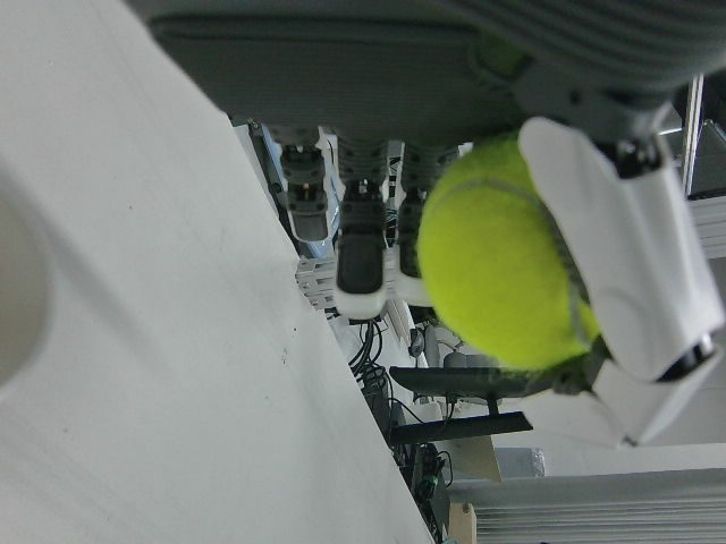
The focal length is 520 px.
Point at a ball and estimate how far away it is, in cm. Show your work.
Location: (495, 277)
Endpoints: (451, 165), (538, 368)
Apparent size = √((538 - 451)² + (368 - 165)²) = 221 px
Real size ≈ 4.9 cm
Distance = focal length × real size / apparent size = 520 × 4.9 / 221 = 11.5 cm
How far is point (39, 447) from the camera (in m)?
0.295
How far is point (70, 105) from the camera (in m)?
0.351
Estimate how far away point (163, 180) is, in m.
0.436
